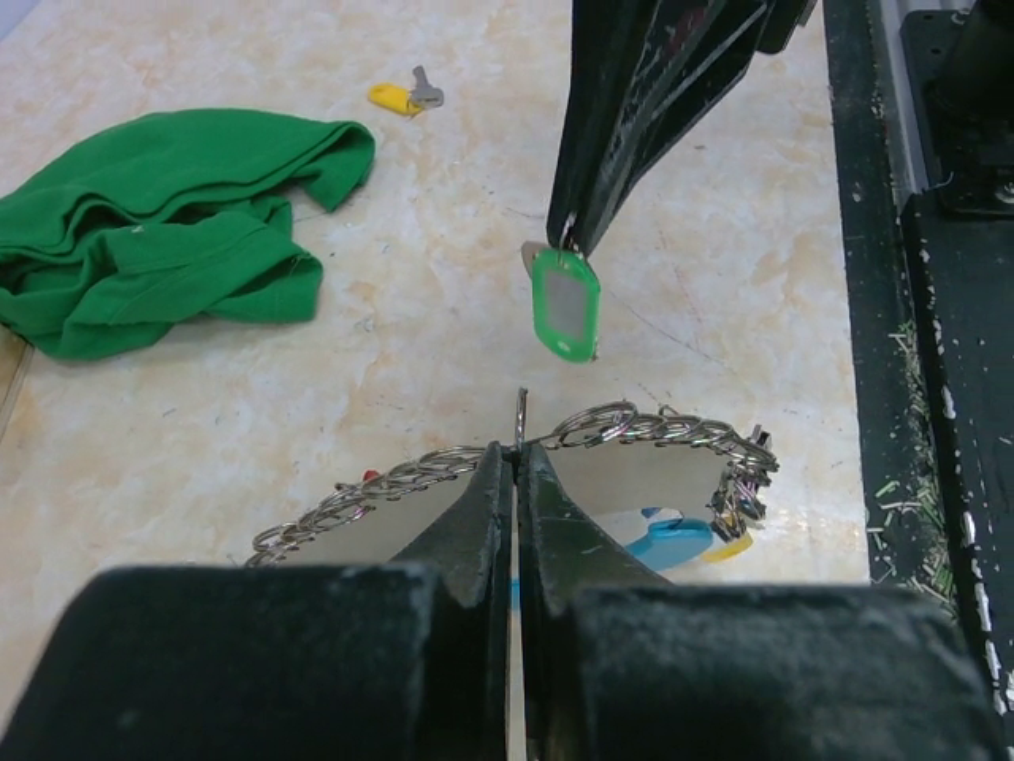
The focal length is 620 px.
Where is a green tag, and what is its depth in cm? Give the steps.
Position in the image: (564, 284)
Edges: (533, 305), (598, 305)
Apparent span = 598 - 533 = 65 px
Actual span ≈ 1.9 cm
Distance from the camera = focal length * actual span / apparent span = 620 * 1.9 / 65 = 18.1 cm
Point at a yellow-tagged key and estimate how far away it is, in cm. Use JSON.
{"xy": [388, 95], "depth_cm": 46.2}
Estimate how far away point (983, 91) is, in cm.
36.5
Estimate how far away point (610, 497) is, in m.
0.164
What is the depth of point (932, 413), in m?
0.315
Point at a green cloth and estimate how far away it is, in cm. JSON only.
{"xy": [156, 225], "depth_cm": 31.7}
